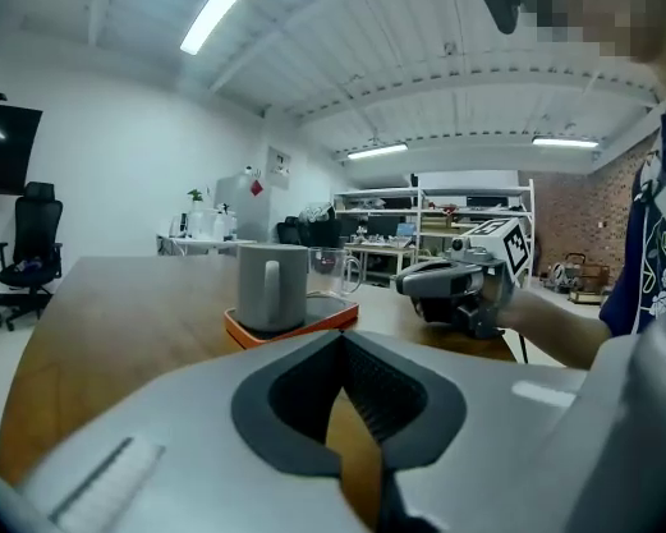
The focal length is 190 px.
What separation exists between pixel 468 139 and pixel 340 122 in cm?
254.8

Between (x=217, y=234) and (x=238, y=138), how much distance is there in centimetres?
202.7

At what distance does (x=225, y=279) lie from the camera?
495 millimetres

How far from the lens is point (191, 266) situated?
0.583m

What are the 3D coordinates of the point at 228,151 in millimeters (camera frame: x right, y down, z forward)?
(-1542, -1628, 2290)

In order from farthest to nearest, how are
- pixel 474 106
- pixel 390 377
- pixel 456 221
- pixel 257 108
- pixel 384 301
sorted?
pixel 456 221 > pixel 257 108 > pixel 474 106 > pixel 384 301 > pixel 390 377

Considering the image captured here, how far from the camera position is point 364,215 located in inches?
161.13

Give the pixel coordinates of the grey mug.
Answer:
(271, 288)

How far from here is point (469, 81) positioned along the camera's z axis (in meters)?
1.403

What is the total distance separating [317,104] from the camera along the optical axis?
2536 mm

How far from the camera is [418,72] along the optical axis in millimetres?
1578

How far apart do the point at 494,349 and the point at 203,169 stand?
9.964 ft

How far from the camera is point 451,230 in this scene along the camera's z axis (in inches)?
121.59

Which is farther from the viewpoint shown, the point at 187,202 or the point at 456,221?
the point at 456,221

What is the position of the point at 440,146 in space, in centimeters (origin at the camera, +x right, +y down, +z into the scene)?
(218.4, -237.1, 311.0)

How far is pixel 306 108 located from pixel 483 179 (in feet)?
13.843

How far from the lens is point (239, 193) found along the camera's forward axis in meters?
1.998

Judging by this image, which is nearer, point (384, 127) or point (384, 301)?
point (384, 301)
